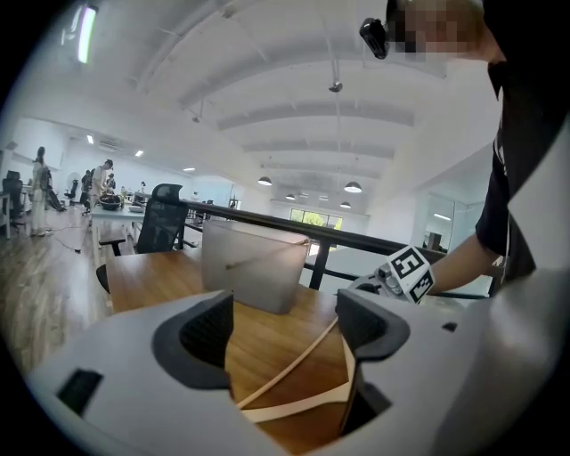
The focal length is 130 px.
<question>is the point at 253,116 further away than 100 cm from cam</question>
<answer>yes</answer>
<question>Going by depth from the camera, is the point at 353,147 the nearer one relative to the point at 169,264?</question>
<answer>no</answer>
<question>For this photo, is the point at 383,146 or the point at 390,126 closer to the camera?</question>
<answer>the point at 390,126</answer>
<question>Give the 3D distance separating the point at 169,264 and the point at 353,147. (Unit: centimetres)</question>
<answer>around 484 cm</answer>
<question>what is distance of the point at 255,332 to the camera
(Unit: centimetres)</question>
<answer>around 28 cm</answer>
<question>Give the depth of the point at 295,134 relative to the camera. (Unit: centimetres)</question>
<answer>around 364 cm</answer>
